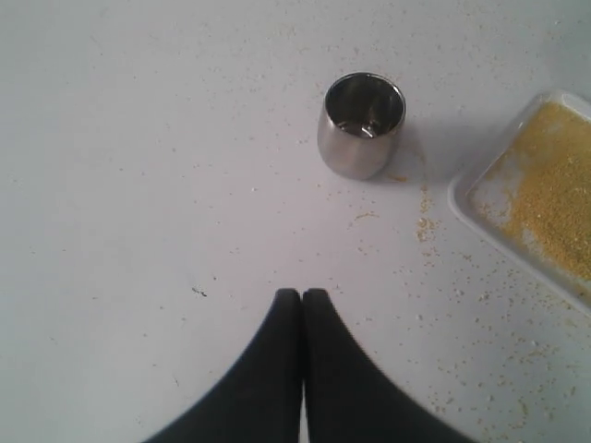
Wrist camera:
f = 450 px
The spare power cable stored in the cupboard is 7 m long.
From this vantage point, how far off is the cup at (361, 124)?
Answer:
43.3 cm
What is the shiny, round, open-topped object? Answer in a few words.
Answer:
A metal cup
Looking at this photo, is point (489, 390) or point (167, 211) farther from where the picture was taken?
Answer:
point (167, 211)
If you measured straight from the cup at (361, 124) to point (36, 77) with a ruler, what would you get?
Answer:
34.4 cm
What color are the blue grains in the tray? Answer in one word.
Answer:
Golden-brown
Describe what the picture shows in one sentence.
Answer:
A metal cup and a white tray of golden-brown grains sit on a pale surface with loose grains scattered around, and a dark gripper pokes in from the bottom edge.
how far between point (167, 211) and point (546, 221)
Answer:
33.9 cm
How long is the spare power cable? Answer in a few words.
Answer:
7 m
